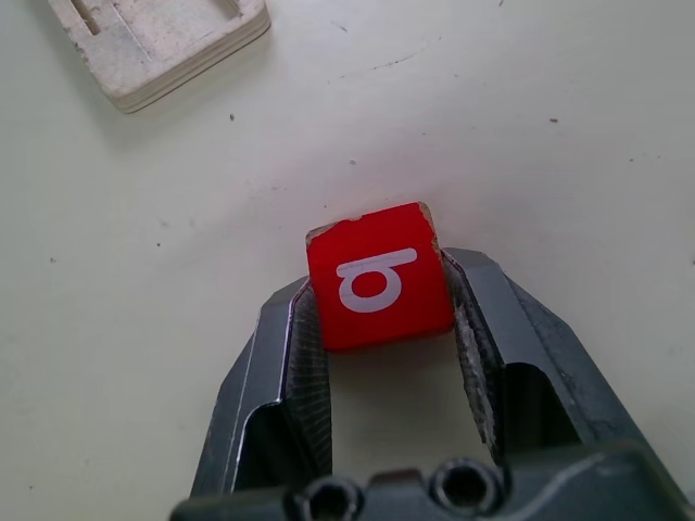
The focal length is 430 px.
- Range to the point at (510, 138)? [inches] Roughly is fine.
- ~5 inches.
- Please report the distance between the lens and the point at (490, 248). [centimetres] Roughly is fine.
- ~11 centimetres.
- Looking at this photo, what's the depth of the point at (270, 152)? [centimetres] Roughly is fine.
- ~12 centimetres.
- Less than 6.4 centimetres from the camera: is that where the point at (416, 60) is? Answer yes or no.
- No.
